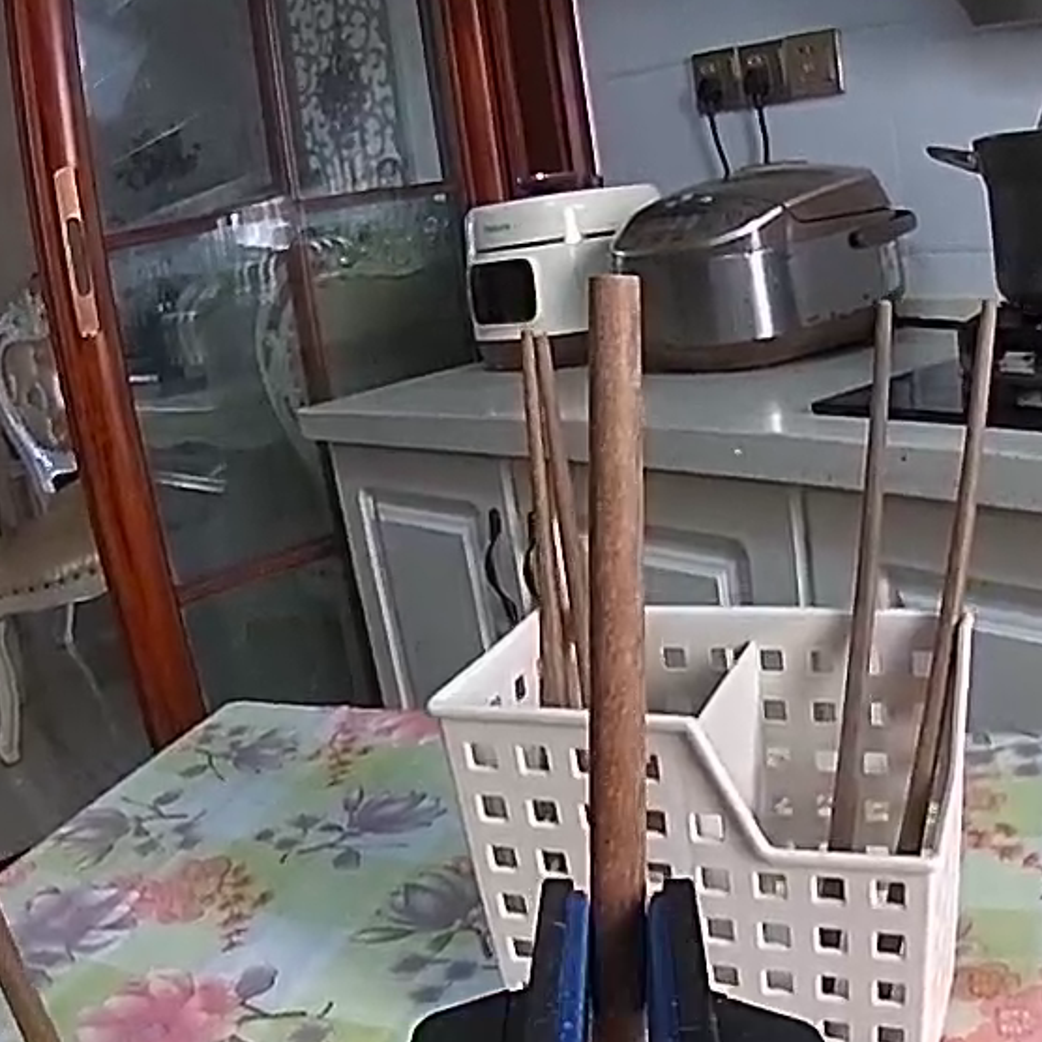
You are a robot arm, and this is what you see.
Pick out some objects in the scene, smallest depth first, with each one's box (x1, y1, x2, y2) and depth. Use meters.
- silver rice cooker: [613, 161, 916, 373]; 1.172 m
- white kitchen appliance: [467, 186, 658, 369]; 1.379 m

